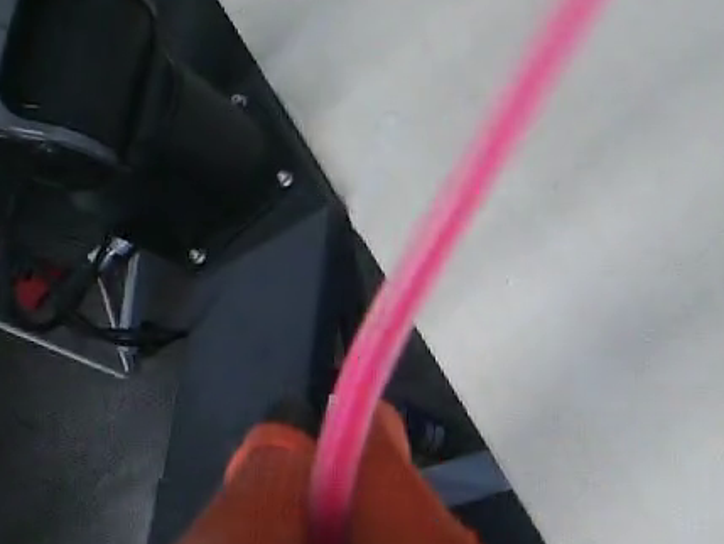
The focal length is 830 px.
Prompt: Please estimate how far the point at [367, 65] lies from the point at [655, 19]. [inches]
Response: 6.8 inches

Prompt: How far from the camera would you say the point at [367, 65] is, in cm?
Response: 51.5 centimeters

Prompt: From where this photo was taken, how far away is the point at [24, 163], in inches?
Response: 15.4 inches

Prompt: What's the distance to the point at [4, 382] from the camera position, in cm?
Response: 204.2 centimeters

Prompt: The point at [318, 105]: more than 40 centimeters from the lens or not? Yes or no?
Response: yes

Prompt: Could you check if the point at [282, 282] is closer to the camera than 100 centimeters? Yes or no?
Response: yes

